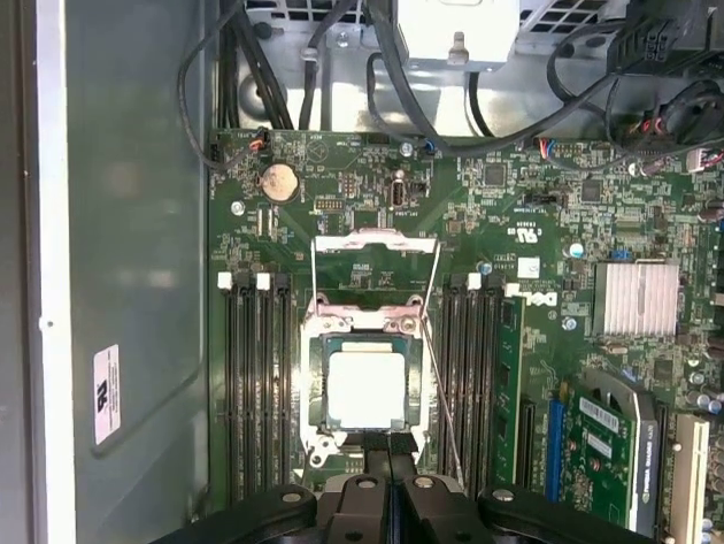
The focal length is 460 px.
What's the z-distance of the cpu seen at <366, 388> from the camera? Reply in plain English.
The cpu seen at <366, 388> appears at a camera distance of 261 millimetres.

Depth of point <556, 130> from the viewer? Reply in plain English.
The depth of point <556, 130> is 277 millimetres.

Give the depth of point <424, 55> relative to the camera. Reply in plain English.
From the lens, point <424, 55> is about 179 millimetres away.

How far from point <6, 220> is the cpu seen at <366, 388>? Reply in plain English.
The distance separating the cpu seen at <366, 388> and point <6, 220> is roughly 193 millimetres.

